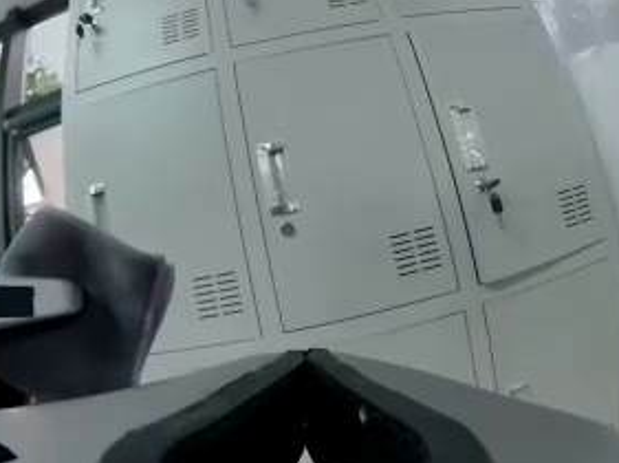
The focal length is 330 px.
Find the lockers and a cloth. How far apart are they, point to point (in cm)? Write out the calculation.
Lockers: pixel (333, 157), depth ~ 47.9 cm
Cloth: pixel (115, 311), depth ~ 19.1 cm
Difference across the image ~ 21.0 cm
Depth difference = 47.9 - 19.1 = 28.8 cm
Distance = sqrt(difference across the image**2 + depth difference**2) = sqrt(21.0**2 + 28.8**2) = 35.6 cm
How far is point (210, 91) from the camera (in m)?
0.503
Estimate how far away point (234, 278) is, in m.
0.458
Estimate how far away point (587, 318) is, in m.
0.419
